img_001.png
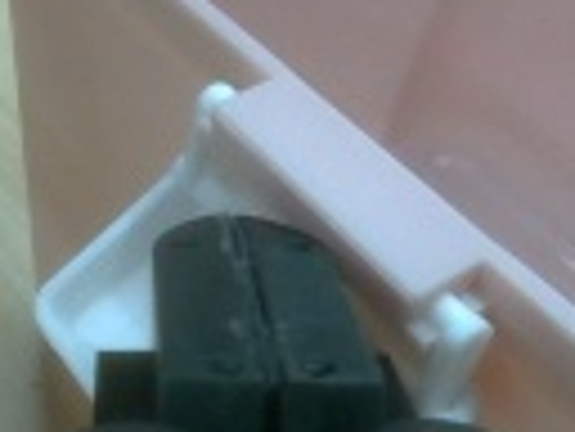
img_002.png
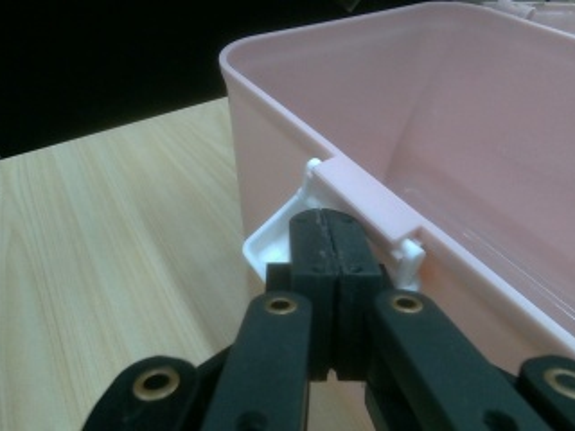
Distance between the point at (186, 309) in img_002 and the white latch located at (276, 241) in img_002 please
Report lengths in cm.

14.0

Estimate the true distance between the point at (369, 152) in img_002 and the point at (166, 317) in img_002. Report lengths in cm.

16.6

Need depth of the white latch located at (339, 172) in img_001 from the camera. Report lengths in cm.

9.4

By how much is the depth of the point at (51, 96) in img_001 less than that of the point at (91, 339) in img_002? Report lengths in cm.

3.9

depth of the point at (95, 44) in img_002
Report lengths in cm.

51.5

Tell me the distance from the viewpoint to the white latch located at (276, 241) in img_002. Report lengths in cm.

10.0

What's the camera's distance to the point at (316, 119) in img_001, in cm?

10.2

